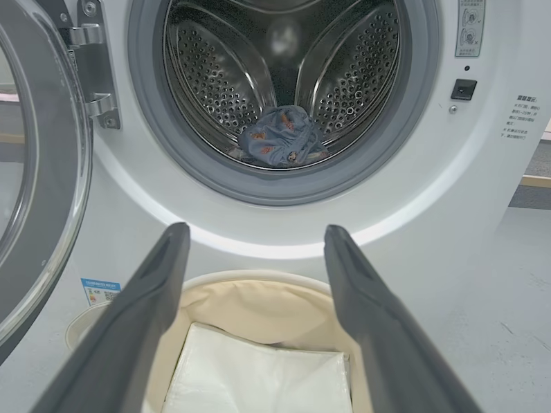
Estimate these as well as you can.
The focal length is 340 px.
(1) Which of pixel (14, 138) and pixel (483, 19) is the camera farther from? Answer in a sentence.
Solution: Of pixel (14, 138) and pixel (483, 19), the one with the larger depth is pixel (483, 19).
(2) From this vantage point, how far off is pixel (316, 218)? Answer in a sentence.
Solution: Pixel (316, 218) is at a depth of 473 mm.
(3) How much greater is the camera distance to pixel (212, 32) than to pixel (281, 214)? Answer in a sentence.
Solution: Compared with pixel (281, 214), pixel (212, 32) is farther from the lens by 170 mm.
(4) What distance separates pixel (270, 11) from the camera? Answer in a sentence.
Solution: The estimated depth of pixel (270, 11) from the camera is 626 mm.
